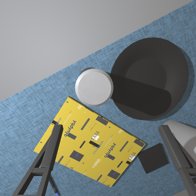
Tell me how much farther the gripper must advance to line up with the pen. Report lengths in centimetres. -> 5
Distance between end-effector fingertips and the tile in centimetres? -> 32
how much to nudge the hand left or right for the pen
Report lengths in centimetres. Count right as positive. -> -14
